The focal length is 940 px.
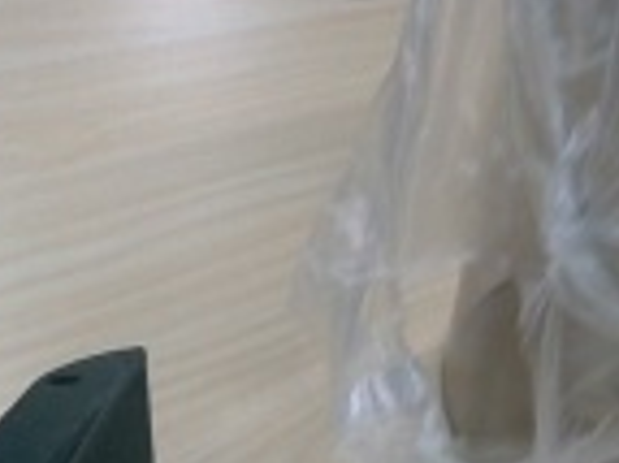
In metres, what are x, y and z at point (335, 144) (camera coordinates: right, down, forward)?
(0.010, -0.032, 0.364)

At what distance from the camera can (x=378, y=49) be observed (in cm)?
43.6

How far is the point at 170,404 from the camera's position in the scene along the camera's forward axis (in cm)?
24.6

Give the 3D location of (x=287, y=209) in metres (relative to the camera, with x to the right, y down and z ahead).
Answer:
(-0.007, -0.007, 0.325)

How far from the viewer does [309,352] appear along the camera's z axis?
269mm

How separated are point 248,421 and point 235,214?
93 mm

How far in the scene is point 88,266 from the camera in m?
0.288

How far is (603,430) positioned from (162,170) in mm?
198

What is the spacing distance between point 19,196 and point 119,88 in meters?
0.081

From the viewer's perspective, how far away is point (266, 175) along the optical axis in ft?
1.112

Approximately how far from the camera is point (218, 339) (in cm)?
26.7

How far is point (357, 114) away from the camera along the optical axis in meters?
0.384

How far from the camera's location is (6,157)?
0.328 metres

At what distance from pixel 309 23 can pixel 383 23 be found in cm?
3.7

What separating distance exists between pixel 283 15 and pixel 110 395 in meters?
0.381

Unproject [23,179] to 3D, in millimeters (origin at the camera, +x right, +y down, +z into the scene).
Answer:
(-93, -16, 319)

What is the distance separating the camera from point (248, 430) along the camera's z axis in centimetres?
24.2
